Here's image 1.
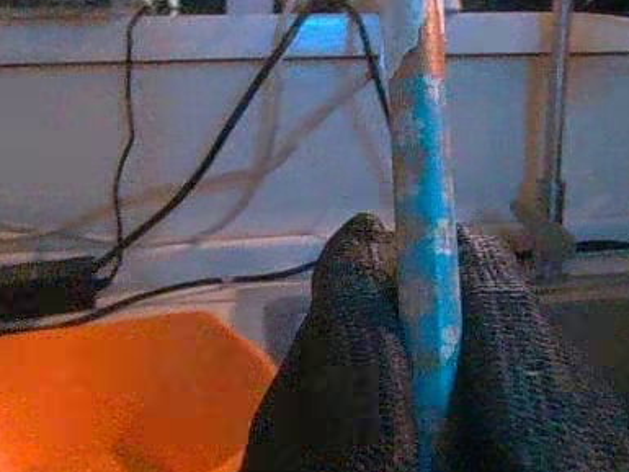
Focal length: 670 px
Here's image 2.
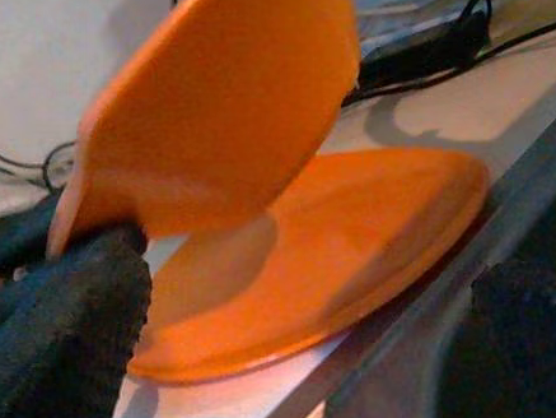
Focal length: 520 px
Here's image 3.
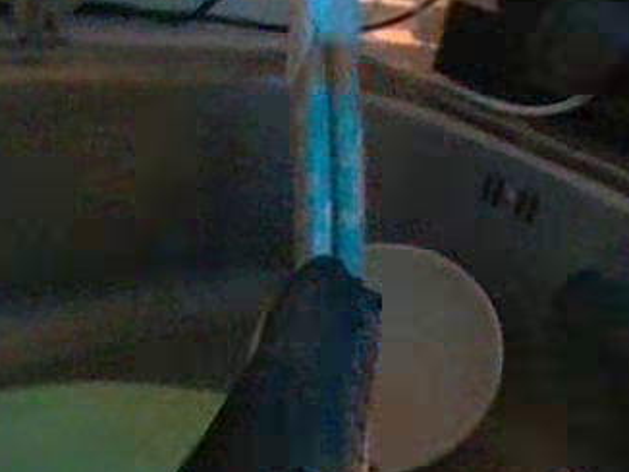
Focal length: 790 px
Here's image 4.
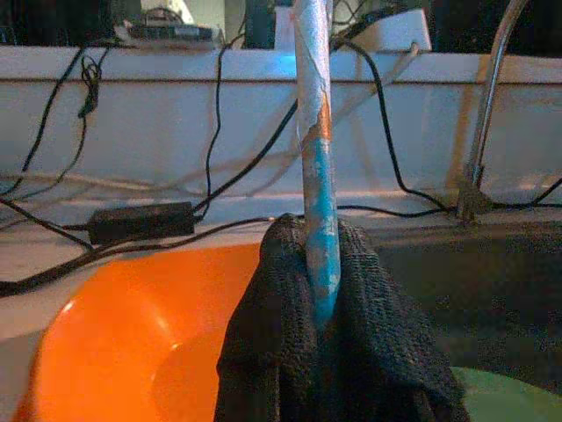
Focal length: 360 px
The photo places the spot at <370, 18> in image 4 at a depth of eighteen inches.
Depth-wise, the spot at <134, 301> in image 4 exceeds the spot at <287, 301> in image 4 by eight inches.
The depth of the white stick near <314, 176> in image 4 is three inches.
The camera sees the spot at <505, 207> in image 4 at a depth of twenty-three inches.
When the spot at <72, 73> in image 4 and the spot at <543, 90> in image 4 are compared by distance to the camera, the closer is the spot at <72, 73> in image 4.
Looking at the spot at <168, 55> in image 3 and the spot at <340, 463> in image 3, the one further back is the spot at <168, 55> in image 3.
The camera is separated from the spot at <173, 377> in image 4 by ten inches.
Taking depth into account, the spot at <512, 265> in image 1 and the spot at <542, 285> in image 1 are twenty-one inches apart.
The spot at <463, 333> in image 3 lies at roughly twenty inches from the camera.
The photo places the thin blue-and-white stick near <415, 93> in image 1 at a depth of three inches.
